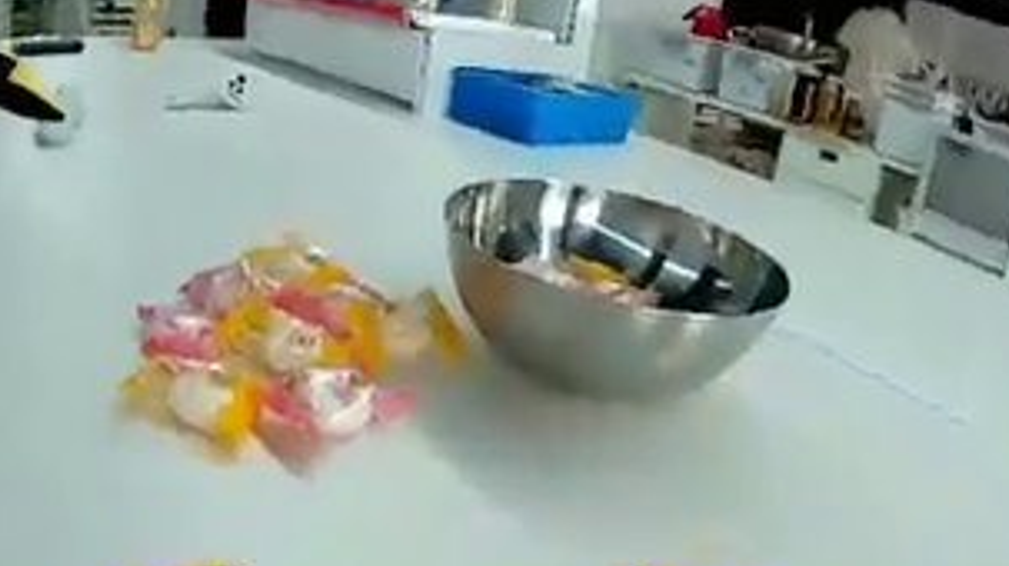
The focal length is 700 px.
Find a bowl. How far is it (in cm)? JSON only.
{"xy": [604, 347], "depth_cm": 31.4}
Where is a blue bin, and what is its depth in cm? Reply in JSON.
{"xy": [537, 108], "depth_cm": 102.7}
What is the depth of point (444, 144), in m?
0.960
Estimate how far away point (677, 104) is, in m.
3.114
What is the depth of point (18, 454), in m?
0.257
